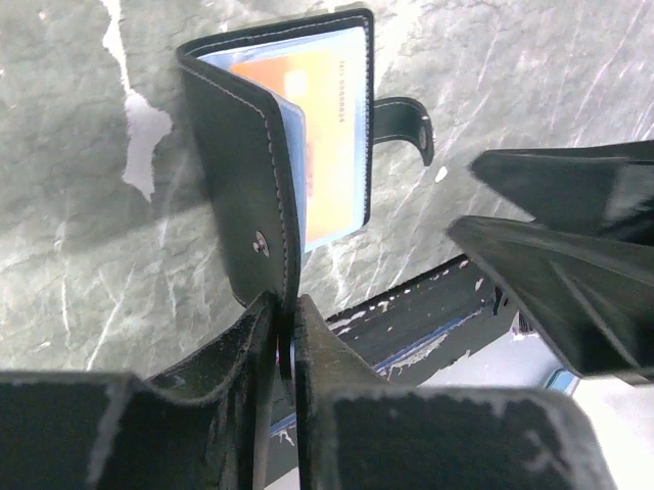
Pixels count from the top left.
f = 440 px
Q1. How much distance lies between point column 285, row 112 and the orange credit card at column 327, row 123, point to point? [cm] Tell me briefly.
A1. About 7.9 cm apart.

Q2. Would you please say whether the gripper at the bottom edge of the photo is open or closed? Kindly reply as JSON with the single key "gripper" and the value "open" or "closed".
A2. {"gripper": "closed"}

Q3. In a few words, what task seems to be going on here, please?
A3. Opening or closing a card holder

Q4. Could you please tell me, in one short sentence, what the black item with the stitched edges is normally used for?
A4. It is normally used to hold and carry cards.

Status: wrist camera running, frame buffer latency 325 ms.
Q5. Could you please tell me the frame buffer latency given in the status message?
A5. 325 ms

